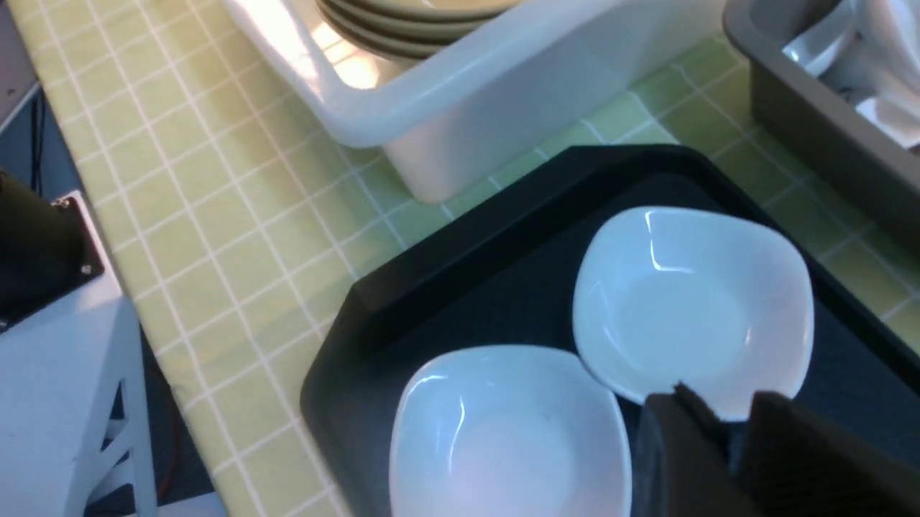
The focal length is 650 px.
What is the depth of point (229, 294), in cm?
44.5
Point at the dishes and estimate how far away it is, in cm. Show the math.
Position in the image: (507, 431)
Endpoints: (392, 430), (625, 430)
Size in pixels = 625 - 392 = 233 px
True size: about 12.7 cm
Distance from the camera = focal length * true size / size in pixels = 650 * 12.7 / 233 = 35.4 cm
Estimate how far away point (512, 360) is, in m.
0.378
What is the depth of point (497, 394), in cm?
38.4
